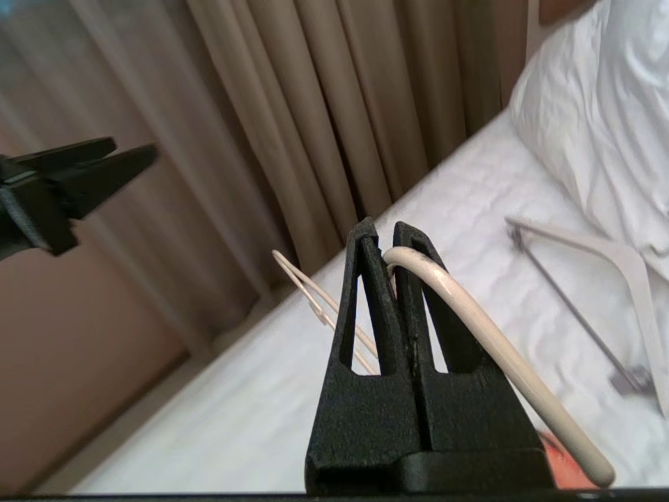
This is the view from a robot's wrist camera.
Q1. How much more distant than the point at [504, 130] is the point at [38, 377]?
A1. 0.9 ft.

